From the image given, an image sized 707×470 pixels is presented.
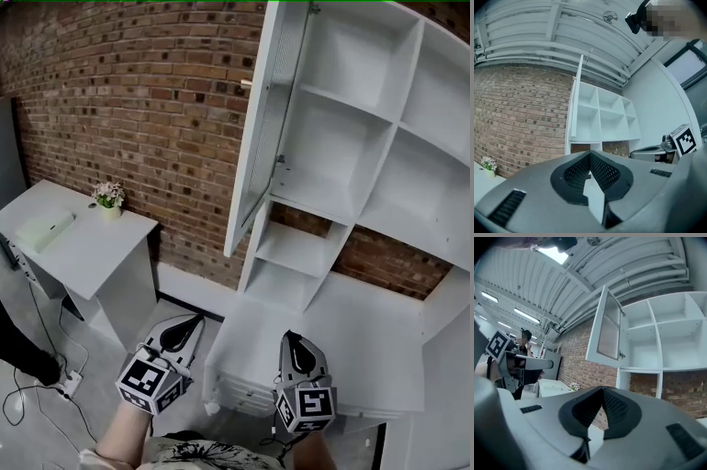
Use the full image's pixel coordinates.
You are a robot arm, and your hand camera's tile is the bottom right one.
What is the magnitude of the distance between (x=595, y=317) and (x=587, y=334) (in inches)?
48.44

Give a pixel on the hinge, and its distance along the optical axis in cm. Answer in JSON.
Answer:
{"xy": [623, 355], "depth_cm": 50.5}

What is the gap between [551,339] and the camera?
4.260m

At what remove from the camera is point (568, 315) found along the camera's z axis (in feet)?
5.869

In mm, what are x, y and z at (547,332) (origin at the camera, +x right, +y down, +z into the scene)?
(-2429, -1119, 3496)

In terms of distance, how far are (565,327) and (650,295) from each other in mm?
2561

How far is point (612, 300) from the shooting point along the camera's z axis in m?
0.487

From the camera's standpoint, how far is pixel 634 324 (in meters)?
0.687

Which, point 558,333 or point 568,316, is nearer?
point 568,316

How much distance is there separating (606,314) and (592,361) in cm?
31.6

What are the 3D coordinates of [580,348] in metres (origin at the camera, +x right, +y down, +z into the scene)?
(-0.223, -0.118, 1.563)

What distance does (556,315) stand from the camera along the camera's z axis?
2464 mm

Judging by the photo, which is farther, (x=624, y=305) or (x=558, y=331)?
(x=558, y=331)

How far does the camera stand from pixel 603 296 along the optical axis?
40.3cm

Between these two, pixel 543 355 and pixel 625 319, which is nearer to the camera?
pixel 625 319

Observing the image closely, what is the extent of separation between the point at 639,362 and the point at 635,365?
56mm

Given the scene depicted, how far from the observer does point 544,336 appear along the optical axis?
15.348 feet

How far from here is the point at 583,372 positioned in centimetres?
126.2
